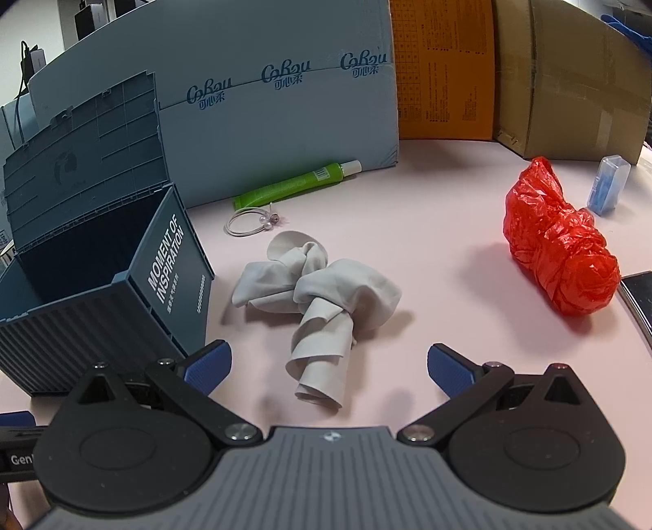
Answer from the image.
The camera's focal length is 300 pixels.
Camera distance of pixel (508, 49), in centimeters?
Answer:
That's 31.3 centimeters.
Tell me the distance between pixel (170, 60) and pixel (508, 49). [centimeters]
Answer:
It's about 47.2 centimeters.
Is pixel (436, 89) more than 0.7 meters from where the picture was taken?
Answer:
no
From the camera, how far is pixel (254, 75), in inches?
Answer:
I'd say 10.8 inches.
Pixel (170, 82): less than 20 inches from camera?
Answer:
yes
